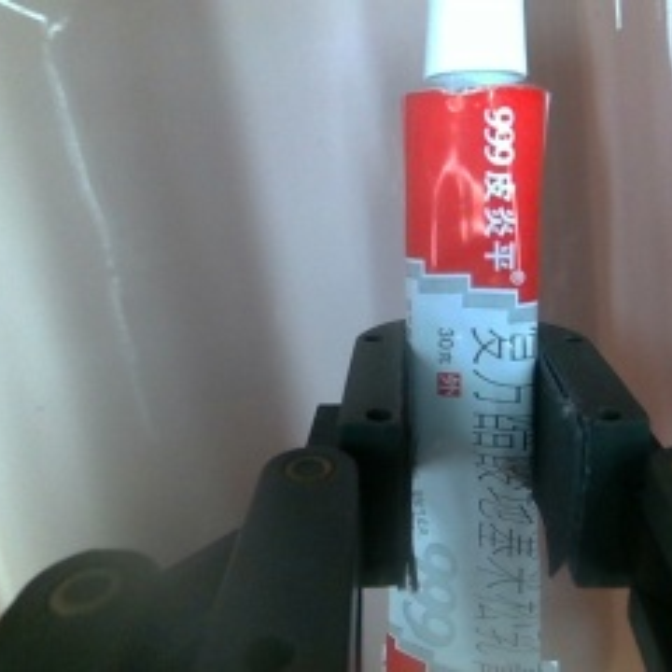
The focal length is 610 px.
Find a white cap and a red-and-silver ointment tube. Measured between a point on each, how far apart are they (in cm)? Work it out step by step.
White cap: pixel (483, 35), depth ~ 8.4 cm
Red-and-silver ointment tube: pixel (466, 614), depth ~ 9.2 cm
Difference across the image ~ 8.4 cm
Depth difference = 9.2 - 8.4 = 0.8 cm
Total distance = sqrt(difference across the image**2 + depth difference**2) = sqrt(8.4**2 + 0.8**2) = 8.4 cm
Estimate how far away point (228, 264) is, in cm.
12.7
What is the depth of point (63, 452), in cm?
13.5
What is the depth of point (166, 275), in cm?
12.7
